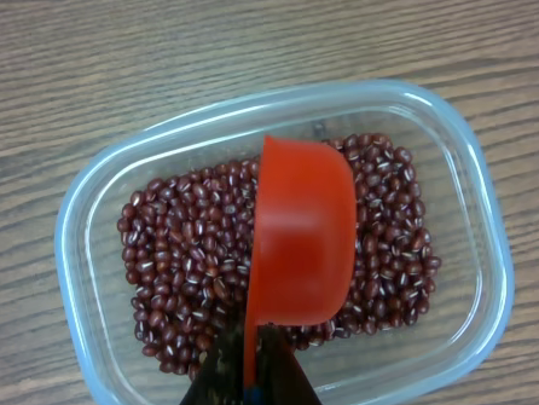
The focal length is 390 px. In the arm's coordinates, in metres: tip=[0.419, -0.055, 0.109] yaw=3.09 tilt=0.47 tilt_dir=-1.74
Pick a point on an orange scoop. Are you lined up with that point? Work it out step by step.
Orange scoop: at (305, 206)
Spot straight below the gripper: (250, 293)
Gap right in the picture ≈ 0.012 m
Gap up in the picture ≈ 0.035 m
Picture right, in the arm's axes = (cos(yaw), sin(yaw)) = (cos(3.09), sin(3.09)) = (-0.999, 0.052)
Picture up, in the arm's axes = (-sin(yaw), cos(yaw)) = (-0.052, -0.999)
Move = gap right · picture right + gap up · picture up = 0.012 · (-0.999, 0.052) + 0.035 · (-0.052, -0.999) = (-0.014, -0.034) m
Target = tip + move = (0.419, -0.055) + (-0.014, -0.034) = (0.405, -0.089) m
Length of the move = √((-0.014)² + (-0.034)²) = 0.037 m
Lined up (within 0.02 m)? 0.037 ≥ 0.02, so no
